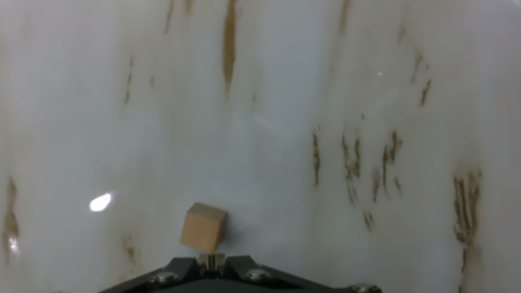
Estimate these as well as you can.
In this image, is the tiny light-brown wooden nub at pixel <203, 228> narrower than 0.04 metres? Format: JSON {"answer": true}
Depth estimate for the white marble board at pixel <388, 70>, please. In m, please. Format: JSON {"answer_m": 0.247}
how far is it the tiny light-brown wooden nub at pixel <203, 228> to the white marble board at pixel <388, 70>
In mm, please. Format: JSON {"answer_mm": 127}
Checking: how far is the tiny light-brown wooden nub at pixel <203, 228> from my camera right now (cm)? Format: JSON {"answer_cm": 26.0}
